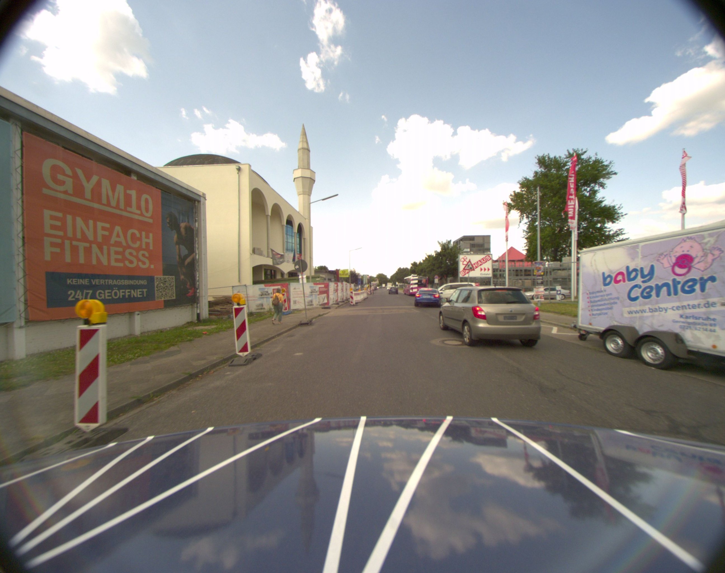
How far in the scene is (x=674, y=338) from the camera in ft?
15.1

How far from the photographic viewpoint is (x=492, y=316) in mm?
5316

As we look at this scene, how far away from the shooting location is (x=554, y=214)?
35.9 metres

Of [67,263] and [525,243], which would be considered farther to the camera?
[525,243]

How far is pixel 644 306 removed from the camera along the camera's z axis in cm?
513

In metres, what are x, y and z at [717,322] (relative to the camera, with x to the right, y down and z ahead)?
(5.60, 0.52, 4.04)

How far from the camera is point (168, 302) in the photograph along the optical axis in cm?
1323

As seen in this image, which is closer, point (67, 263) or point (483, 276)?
point (67, 263)

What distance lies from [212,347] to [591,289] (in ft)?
33.8

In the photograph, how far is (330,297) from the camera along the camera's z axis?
19486 millimetres

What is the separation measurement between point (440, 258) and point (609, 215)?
2349cm

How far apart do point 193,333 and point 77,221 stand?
19.7 feet

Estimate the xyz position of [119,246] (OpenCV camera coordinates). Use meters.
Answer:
(-10.33, -1.79, 10.75)

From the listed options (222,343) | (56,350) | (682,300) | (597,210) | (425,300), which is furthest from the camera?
(597,210)

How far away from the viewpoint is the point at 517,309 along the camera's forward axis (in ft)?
16.5

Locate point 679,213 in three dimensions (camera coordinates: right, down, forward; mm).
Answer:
(24031, -5794, 19389)

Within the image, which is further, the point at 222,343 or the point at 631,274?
the point at 222,343

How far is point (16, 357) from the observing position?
7.72m

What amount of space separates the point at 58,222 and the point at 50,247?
35.9 inches

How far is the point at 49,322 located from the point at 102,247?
10.6ft

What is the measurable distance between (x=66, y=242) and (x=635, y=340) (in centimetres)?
1670

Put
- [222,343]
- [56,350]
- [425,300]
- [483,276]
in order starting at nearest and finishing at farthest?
1. [222,343]
2. [56,350]
3. [425,300]
4. [483,276]

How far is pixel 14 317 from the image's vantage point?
25.0 ft
